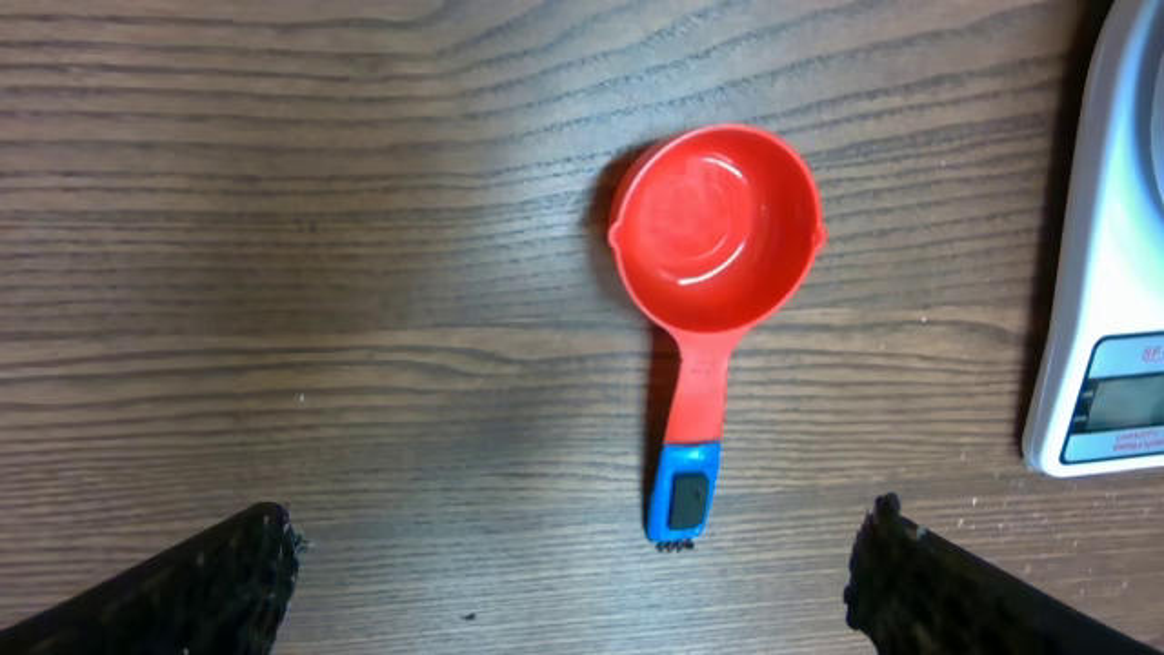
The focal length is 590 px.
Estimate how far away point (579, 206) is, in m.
0.20
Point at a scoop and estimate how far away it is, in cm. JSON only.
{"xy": [717, 226], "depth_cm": 20.2}
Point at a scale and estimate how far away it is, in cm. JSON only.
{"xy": [1093, 433], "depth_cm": 23.0}
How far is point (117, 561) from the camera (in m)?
0.20
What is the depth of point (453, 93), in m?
0.19
